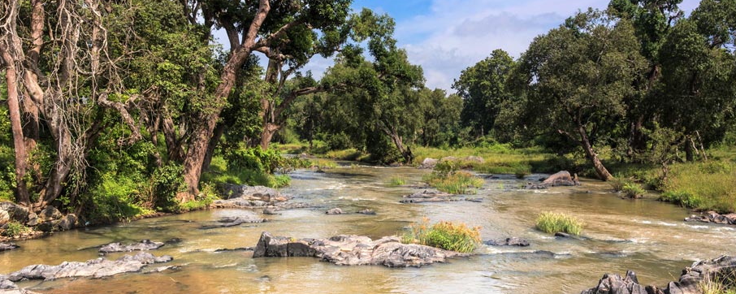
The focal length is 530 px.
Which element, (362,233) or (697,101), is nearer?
(362,233)

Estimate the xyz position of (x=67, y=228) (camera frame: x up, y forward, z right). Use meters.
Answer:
(-2.42, 15.81, -8.88)

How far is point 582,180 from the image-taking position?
37.0 m

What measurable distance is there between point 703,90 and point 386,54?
20198 millimetres

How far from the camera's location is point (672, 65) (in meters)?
34.2

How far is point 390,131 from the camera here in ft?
193

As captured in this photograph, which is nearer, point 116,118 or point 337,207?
point 116,118

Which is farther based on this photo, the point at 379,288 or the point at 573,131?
the point at 573,131

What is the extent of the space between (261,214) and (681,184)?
65.9 ft

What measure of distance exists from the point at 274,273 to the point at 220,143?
15.7m

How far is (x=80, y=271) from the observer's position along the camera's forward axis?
11033 millimetres

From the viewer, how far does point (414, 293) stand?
1016 centimetres

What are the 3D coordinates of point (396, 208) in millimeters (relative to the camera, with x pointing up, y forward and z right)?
(-2621, 22664, 1199)

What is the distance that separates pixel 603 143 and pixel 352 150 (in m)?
38.1

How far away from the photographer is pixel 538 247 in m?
14.6

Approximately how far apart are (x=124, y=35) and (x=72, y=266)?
8831 mm

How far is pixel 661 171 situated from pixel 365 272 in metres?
24.3

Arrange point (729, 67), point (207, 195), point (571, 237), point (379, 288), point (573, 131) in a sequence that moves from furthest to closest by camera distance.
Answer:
point (573, 131) > point (729, 67) > point (207, 195) > point (571, 237) > point (379, 288)

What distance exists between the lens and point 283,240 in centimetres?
1339

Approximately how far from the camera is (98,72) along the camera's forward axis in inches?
526

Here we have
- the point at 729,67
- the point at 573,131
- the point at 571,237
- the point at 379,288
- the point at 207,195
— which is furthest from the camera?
the point at 573,131

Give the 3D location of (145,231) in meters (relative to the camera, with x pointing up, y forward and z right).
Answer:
(-2.60, 16.32, -6.80)

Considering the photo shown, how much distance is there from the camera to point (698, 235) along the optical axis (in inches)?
642
